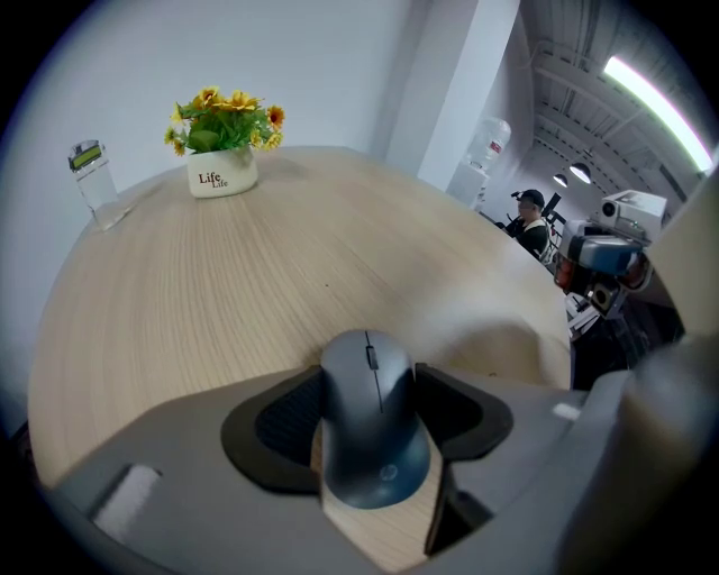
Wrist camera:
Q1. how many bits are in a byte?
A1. eight bits

Q2. camera to pixel 219,194 distance pls
A2. 21.2 cm

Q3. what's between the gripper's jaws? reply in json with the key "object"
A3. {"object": "computer mouse"}

Q4. Tell me the distance from the viewpoint to pixel 265,249.
A4. 16.6 cm

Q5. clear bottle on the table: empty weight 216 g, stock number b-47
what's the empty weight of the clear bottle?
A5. the clear bottle weighs 216 g when empty.

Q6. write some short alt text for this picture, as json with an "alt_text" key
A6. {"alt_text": "wrist camera view of a gripper around a computer mouse on a wooden table, with yellow flowers in a white pot and a clear bottle behind"}

Q7. ok so pixel 253,169 and pixel 464,307, which one is further away from the camera in this shot
A7. Pixel 253,169

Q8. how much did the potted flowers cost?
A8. the photo doesn't show a price, so i can't tell what they cost.

Q9. Is the flower pot seen at 223,175 nearer to the point the photo was taken from than the computer mouse seen at 374,425?
A9. No

